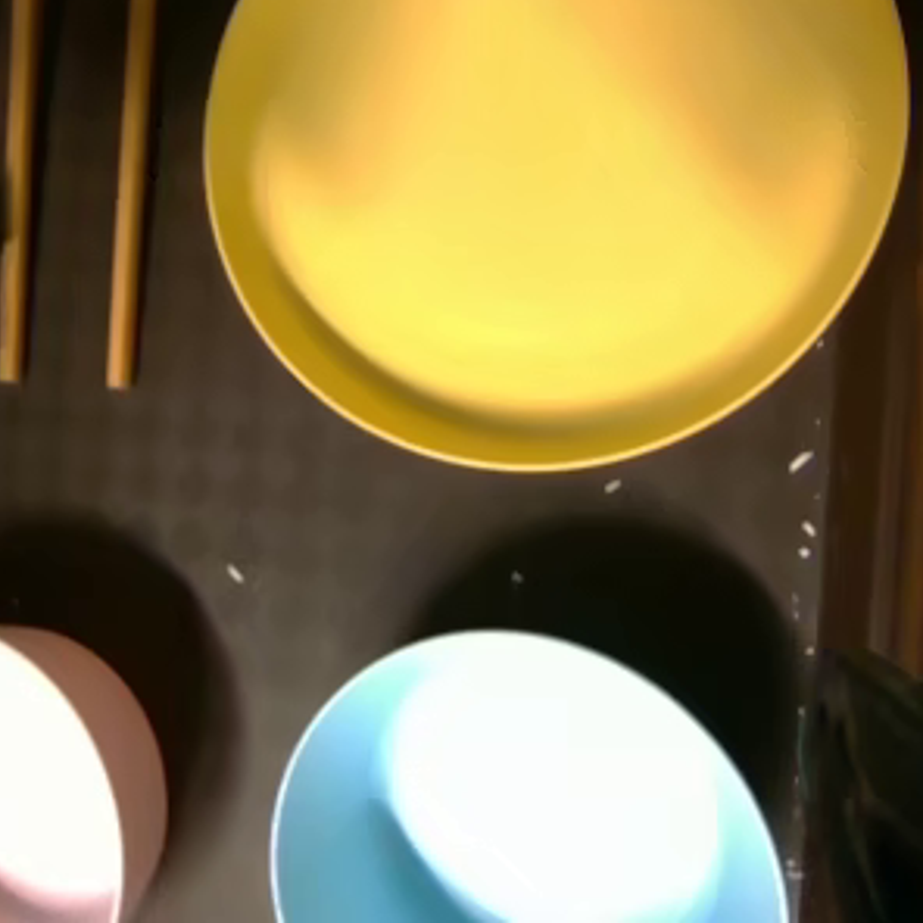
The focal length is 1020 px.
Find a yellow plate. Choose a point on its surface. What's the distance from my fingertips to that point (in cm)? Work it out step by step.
Where the fingertips would meet: at (356, 728), depth ~ 9.5 cm
Yellow plate: at (559, 95), depth ~ 28.4 cm
Ahead = object depth - fingertip depth = 28.4 - 9.5 = 18.9 cm
Right of the fingertips ~ 5.7 cm
Down from the fingertips ~ -10.8 cm
Total distance = sqrt(ahead**2 + right**2 + down**2) = sqrt(18.9**2 + 5.7**2 + (-10.8)**2) = 22.5 cm
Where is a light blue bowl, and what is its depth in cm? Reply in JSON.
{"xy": [509, 787], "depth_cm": 27.6}
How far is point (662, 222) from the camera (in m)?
0.273
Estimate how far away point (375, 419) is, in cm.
28.1
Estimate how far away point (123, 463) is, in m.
0.322
